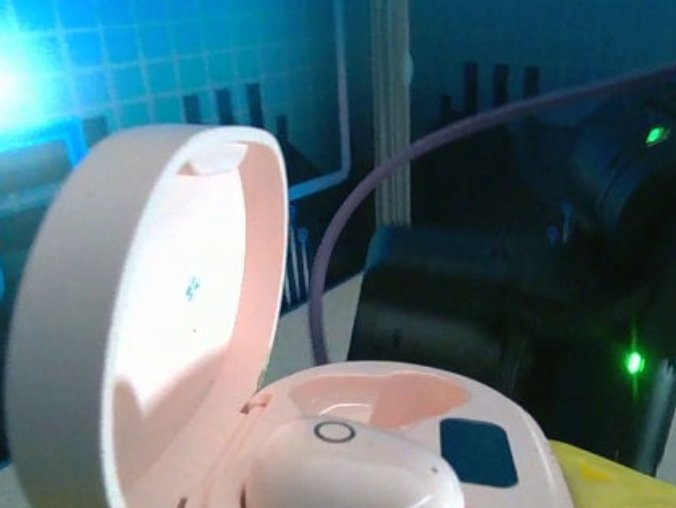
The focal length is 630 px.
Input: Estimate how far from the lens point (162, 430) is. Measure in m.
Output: roughly 0.073 m
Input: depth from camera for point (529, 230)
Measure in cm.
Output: roughly 82.4 cm
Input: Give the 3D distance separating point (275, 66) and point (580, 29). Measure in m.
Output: roughly 0.357 m
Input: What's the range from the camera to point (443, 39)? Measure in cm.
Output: roughly 81.3 cm
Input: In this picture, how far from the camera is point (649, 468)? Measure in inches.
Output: roughly 8.5 in
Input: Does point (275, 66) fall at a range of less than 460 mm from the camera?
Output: no
